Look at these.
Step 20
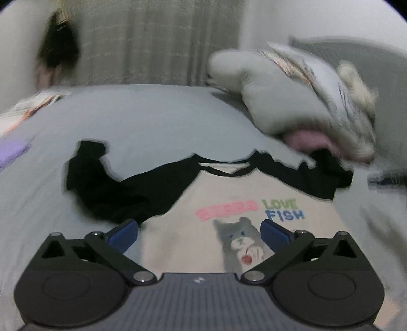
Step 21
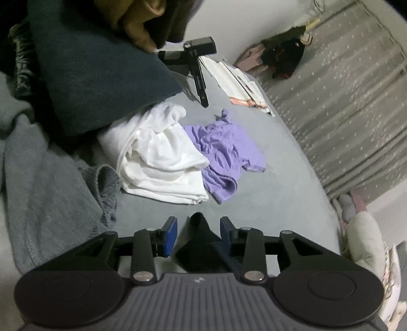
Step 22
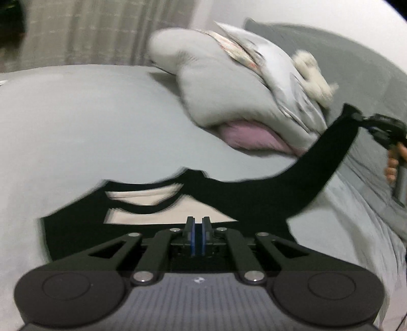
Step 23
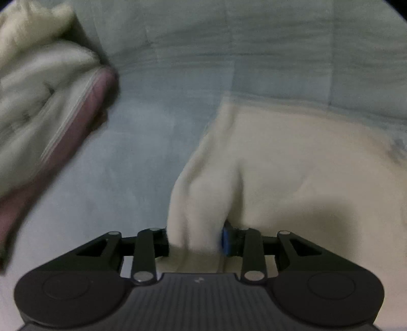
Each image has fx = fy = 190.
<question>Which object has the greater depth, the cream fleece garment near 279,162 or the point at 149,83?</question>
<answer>The point at 149,83 is the farther one.</answer>
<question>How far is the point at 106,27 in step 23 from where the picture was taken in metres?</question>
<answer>Estimated at 0.24 meters.</answer>
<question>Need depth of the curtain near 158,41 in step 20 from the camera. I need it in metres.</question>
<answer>That's 1.75 meters.</answer>
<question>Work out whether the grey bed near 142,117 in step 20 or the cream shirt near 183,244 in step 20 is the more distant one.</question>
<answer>The grey bed is the farther one.</answer>
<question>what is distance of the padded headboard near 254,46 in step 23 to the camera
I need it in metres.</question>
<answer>Close to 0.19 meters.</answer>
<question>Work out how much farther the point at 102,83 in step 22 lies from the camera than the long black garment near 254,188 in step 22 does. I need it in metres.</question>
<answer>0.30 meters more distance.</answer>
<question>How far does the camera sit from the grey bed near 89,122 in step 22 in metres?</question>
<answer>The camera is 0.43 meters from the grey bed near 89,122 in step 22.</answer>
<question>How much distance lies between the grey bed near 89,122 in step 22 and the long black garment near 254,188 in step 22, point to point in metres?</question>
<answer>Roughly 0.45 meters.</answer>
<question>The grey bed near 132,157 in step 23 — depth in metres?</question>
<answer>Depth: 0.23 meters.</answer>
